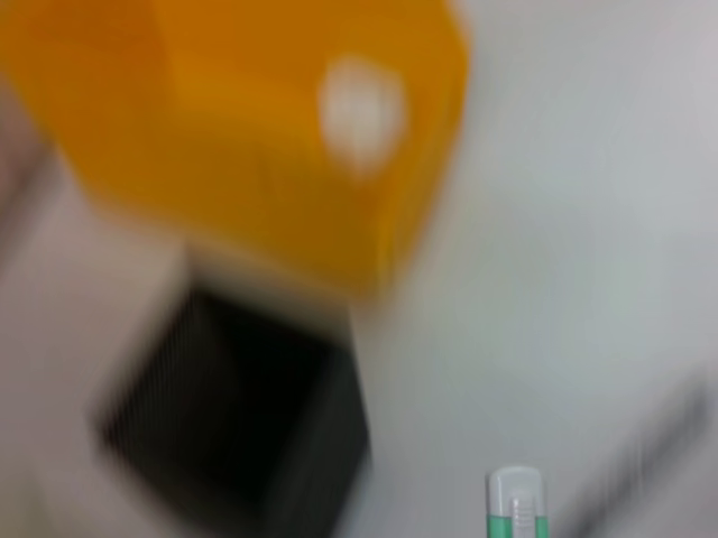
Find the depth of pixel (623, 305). ~37.9 centimeters.
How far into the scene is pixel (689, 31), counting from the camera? ~48.7 centimeters.
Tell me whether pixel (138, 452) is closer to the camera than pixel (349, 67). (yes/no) Yes.
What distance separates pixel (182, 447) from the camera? ~30.2 centimeters.
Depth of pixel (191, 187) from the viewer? ~37.7 centimeters.
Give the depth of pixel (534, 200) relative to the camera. ~42.4 centimeters.
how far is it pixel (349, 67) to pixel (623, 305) ~21.2 centimeters.
